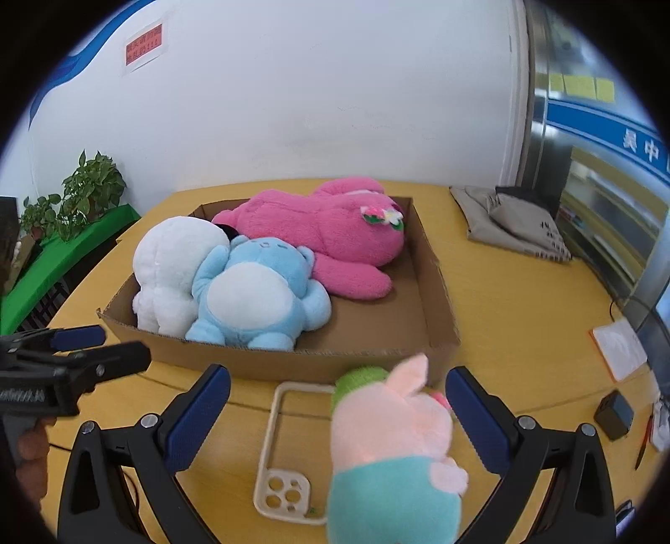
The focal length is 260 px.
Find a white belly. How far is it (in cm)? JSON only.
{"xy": [247, 297], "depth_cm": 26.2}
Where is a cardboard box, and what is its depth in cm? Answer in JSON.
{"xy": [398, 325], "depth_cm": 33.6}
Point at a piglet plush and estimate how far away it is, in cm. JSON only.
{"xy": [396, 488], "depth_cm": 12.2}
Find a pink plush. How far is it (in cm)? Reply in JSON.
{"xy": [350, 244], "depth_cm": 36.2}
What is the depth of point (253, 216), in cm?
37.3
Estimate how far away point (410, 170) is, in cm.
80.4
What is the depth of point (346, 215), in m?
0.358
